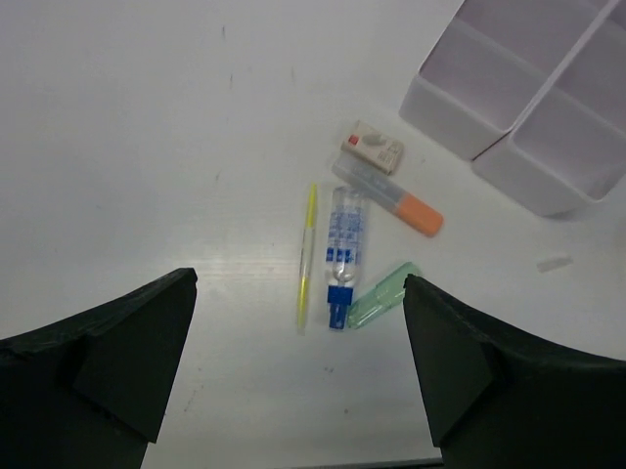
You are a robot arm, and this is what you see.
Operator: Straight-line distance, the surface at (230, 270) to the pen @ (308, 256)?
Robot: 75 millimetres
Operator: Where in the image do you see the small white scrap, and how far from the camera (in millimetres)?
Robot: (555, 262), 373 millimetres
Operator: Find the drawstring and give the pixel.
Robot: I don't see any drawstring in this image.
